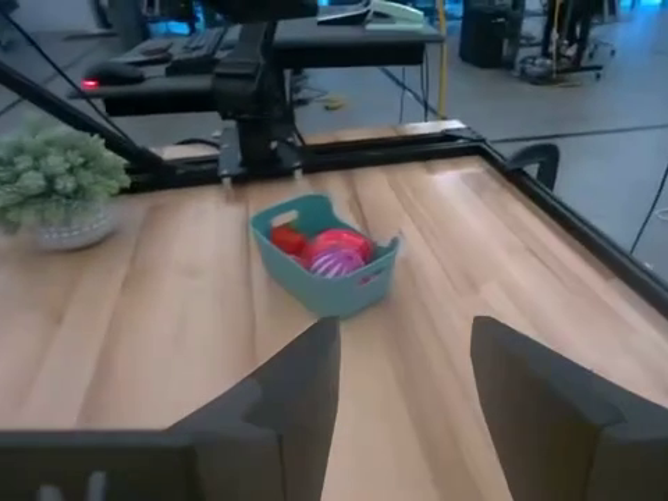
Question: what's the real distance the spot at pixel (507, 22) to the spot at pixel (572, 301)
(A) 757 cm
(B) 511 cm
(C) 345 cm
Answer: B

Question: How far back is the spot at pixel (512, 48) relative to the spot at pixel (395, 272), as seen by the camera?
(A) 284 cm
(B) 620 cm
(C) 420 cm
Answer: C

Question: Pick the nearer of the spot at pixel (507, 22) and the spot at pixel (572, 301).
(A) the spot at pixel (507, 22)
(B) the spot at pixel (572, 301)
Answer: B

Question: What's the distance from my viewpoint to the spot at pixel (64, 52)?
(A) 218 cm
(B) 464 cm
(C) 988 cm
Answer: B

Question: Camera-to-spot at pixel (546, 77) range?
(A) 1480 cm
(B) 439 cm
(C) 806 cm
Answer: B

